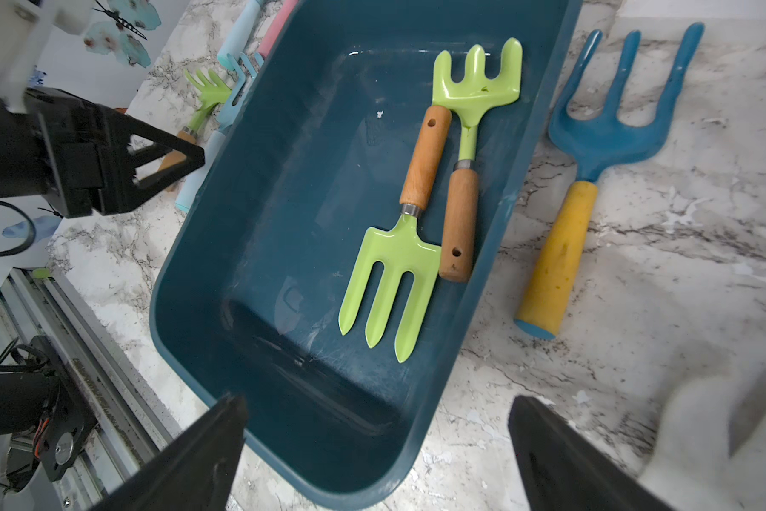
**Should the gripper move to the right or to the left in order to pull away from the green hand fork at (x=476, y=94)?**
left

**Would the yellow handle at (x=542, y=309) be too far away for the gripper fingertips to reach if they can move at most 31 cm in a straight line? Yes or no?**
no

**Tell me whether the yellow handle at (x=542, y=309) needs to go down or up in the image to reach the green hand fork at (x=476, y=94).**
up

